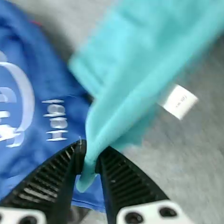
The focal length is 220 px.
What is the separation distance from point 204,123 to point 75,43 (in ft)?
0.633

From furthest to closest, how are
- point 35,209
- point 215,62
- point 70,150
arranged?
point 215,62, point 70,150, point 35,209

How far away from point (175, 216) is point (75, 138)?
0.698 feet

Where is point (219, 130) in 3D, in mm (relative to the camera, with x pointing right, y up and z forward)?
(124, -21, 259)

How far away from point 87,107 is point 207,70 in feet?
0.489

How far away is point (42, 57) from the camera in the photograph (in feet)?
0.877

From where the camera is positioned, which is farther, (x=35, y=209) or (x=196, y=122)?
(x=196, y=122)

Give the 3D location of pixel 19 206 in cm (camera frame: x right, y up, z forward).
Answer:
(-3.5, -3.5, 7.9)

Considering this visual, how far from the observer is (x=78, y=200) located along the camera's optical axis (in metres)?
0.288

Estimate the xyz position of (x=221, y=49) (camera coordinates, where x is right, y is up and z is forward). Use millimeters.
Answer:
(123, 70, 252)

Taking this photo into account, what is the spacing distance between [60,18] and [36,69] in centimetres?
8.1

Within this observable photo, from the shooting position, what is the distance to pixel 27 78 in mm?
278

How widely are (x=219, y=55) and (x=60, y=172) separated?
0.754 feet

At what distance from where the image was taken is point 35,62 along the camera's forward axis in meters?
0.272

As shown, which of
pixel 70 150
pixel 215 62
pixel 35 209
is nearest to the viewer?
pixel 35 209

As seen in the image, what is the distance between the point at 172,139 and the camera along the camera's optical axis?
0.273 metres

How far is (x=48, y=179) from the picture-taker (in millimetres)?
95

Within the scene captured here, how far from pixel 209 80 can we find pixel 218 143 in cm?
7.4

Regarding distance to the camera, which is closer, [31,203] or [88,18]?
[31,203]

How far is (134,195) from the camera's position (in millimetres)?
89

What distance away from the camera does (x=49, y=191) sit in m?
0.088

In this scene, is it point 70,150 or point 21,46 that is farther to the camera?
point 21,46

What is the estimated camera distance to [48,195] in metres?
0.086
